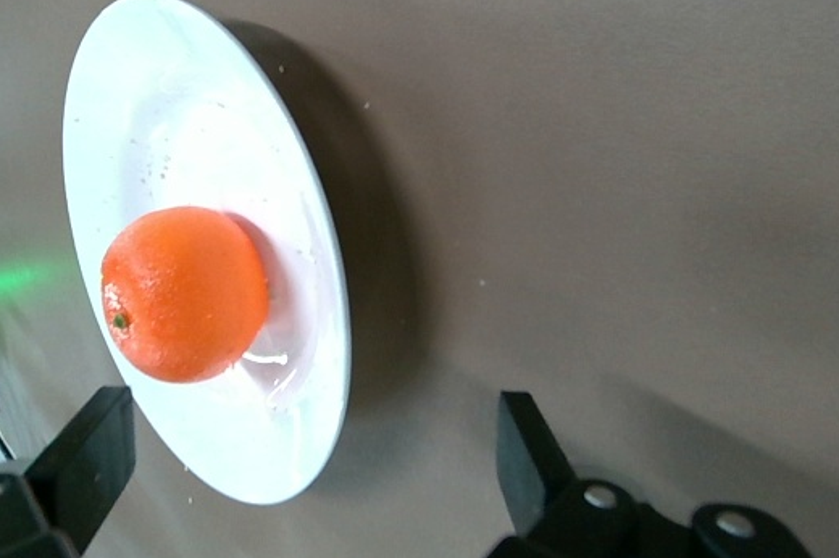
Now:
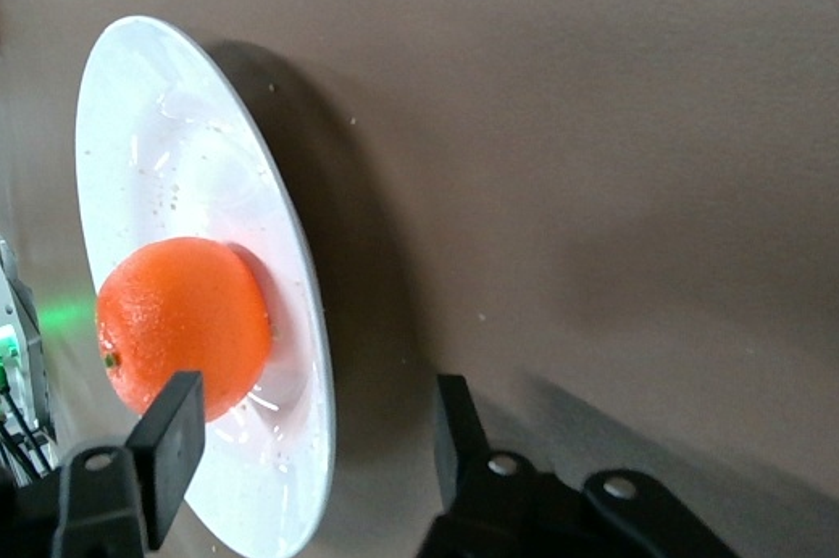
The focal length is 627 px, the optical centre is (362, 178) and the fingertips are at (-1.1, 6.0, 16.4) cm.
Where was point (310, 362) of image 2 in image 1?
[310, 324]
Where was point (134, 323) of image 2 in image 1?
[148, 286]
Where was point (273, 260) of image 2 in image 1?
[274, 229]
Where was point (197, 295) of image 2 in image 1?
[208, 261]
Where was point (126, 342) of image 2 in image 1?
[139, 304]
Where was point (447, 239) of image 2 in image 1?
[454, 215]
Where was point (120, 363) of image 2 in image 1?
[130, 323]
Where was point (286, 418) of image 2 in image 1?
[282, 377]
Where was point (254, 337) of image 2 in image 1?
[255, 300]
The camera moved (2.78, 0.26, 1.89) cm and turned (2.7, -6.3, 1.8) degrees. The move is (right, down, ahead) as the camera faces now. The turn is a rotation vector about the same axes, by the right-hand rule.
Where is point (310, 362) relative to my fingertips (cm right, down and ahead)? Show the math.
Same point in image 1: (310, 324)
Lens distortion: small
Corrected for the turn = (310, 324) rotated by (-2.7, 6.3, -1.8) degrees = (384, 356)
Shift in x = 384 - 310 = 74 px
Pixels from centre = 384 - 362 = 22 px
Depth = (focal length · move right - pixels from centre · move ahead) / shift = (627 · 2.78 - 22 · 1.89) / 74 = (1743.06 - 41.58) / 74 = 1701.48 / 74 = 23.0 cm
Right of the camera = (x - centre x) · depth / focal length = (310 - 362) · 23.0 / 627 = -1.9 cm
Down from the camera = (y - centre y) · depth / focal length = (362 - 178) · 23.0 / 627 = 6.7 cm
Offset = (right, down, depth) - fingertips = (-1.9, 6.7, 23.0) - (-1.1, 6.0, 16.4) = (-0.8, 0.7, 6.6) cm
Between the fingers? no
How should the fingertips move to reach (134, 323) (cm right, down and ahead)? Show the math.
Same point in image 1: (148, 286)
Lens distortion: small
Corrected for the turn = (148, 286) rotated by (-2.7, 6.3, -1.8) degrees = (225, 318)
Shift in x = 225 - 134 = 91 px
Pixels from centre = 225 - 362 = -137 px
Depth = (focal length · move right - pixels from centre · move ahead) / shift = (627 · 2.78 - (-137) · 1.89) / 91 = (1743.06 - (-258.93)) / 91 = 2001.99 / 91 = 22.0 cm
Right of the camera = (x - centre x) · depth / focal length = (134 - 362) · 22.0 / 627 = -8.0 cm
Down from the camera = (y - centre y) · depth / focal length = (323 - 178) · 22.0 / 627 = 5.1 cm
Offset = (right, down, depth) - fingertips = (-8.0, 5.1, 22.0) - (-1.1, 6.0, 16.4) = (-6.9, -0.9, 5.6) cm
Between the fingers? no
